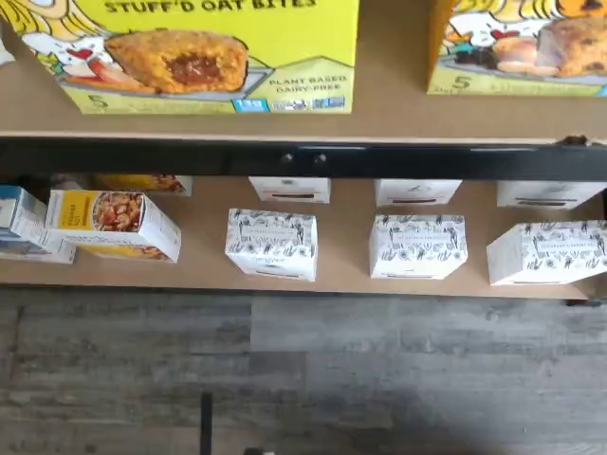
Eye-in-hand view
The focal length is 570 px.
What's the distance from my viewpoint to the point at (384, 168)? Looks like 0.362 meters.
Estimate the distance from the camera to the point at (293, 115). Depth: 0.322 meters.
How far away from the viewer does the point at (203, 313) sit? Approximately 1.029 meters.
